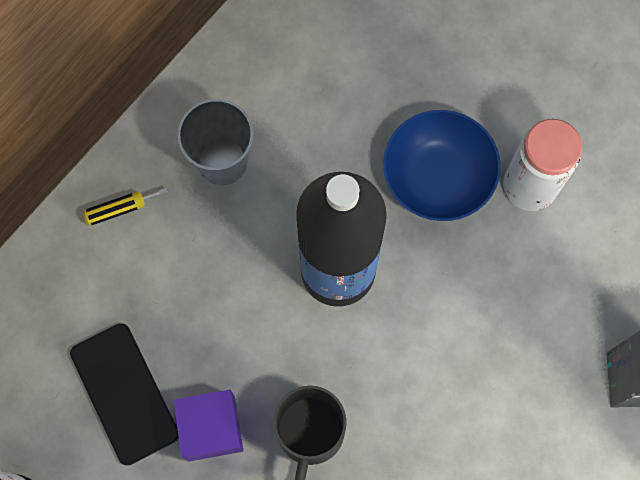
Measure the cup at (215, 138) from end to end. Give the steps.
Real size ≈ 9.9 cm
Endpoints: (215, 99), (215, 183)
Size in the image = 183 − 99 = 84 px
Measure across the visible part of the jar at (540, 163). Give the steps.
Real size ≈ 6.3 cm
Endpoints: (516, 151), (568, 177)
Size in the image = √((568 − 516)² + (177 − 151)²) = 58 px
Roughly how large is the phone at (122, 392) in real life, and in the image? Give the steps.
Real size ≈ 15.1 cm
Endpoints: (95, 335), (152, 453)
Size in the image = √((152 − 95)² + (453 − 335)²) = 131 px
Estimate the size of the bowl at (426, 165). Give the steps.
Real size ≈ 13.6 cm
Endpoints: (383, 165), (500, 165)
Size in the image = 500 − 383 = 117 px
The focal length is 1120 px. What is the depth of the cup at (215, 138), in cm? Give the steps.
Distance from the camera = focal length × real size / size in the image = 1120 × 9.9 / 84 = 132.0 cm
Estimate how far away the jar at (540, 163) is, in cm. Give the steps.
Distance from the camera = focal length × real size / size in the image = 1120 × 6.3 / 58 = 121.7 cm
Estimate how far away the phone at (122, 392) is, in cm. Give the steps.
Distance from the camera = focal length × real size / size in the image = 1120 × 15.1 / 131 = 129.1 cm
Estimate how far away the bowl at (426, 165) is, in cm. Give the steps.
Distance from the camera = focal length × real size / size in the image = 1120 × 13.6 / 117 = 130.2 cm
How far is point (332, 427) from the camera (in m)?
1.267
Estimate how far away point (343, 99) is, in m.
1.373
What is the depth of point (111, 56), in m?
1.444
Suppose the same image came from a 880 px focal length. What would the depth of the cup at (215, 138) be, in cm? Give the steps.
Distance from the camera = focal length × real size / size in the image = 880 × 9.9 / 84 = 103.7 cm
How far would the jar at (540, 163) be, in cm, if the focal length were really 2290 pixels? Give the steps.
Distance from the camera = focal length × real size / size in the image = 2290 × 6.3 / 58 = 248.7 cm
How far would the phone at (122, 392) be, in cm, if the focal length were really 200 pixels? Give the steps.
Distance from the camera = focal length × real size / size in the image = 200 × 15.1 / 131 = 23.1 cm
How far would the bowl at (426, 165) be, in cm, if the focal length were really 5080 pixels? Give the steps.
Distance from the camera = focal length × real size / size in the image = 5080 × 13.6 / 117 = 590.5 cm
